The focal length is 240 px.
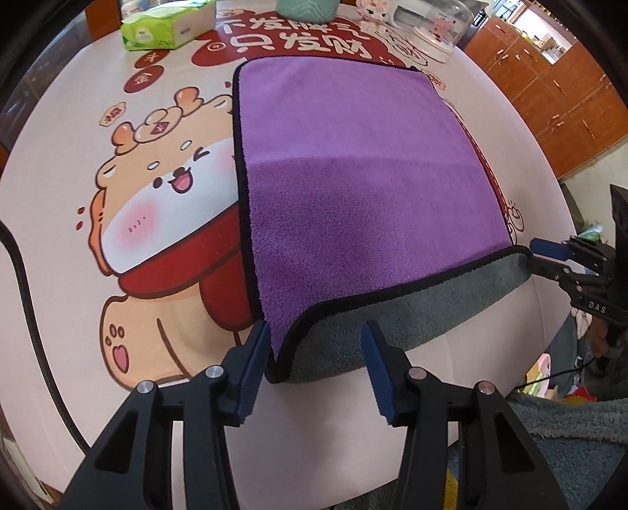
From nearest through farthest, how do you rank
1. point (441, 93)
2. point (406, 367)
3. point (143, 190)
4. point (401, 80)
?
point (406, 367) < point (143, 190) < point (401, 80) < point (441, 93)

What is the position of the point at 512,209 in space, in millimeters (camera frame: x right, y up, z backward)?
(274, 77, -239)

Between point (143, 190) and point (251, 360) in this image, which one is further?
point (143, 190)

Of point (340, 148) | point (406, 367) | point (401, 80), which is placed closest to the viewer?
point (406, 367)

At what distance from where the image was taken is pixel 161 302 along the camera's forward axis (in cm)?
13.5

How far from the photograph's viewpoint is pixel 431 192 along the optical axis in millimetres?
198

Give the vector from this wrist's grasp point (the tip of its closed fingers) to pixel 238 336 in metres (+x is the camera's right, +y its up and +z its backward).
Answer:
(-0.046, -0.010, -0.011)

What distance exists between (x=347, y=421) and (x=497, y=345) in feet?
0.57

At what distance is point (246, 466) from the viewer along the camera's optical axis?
4.71 inches

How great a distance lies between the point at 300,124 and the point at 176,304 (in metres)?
0.17

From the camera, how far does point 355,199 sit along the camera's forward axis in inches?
6.95

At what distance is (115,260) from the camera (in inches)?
5.21

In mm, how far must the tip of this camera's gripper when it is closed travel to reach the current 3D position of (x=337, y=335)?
18

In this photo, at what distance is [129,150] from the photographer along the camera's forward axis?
15.1 centimetres

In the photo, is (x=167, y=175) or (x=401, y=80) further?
(x=401, y=80)

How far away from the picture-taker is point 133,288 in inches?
5.20

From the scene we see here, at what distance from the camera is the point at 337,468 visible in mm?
132

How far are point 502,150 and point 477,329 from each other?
12.52 inches

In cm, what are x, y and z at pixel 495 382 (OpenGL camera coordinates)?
(19.1, -12.2, -17.6)

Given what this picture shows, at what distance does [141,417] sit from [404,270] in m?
0.18

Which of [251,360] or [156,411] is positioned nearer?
[156,411]

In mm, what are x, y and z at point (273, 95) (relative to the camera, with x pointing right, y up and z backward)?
(-37, 162, -188)

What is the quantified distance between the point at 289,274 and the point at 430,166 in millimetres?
178

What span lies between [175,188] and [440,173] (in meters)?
0.24

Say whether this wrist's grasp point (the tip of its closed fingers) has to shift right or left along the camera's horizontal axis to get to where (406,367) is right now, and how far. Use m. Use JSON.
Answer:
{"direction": "right", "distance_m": 0.034}

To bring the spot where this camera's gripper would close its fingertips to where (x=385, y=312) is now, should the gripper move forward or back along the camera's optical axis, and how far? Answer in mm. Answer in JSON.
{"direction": "forward", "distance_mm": 22}

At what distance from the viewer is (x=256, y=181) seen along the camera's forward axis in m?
0.16
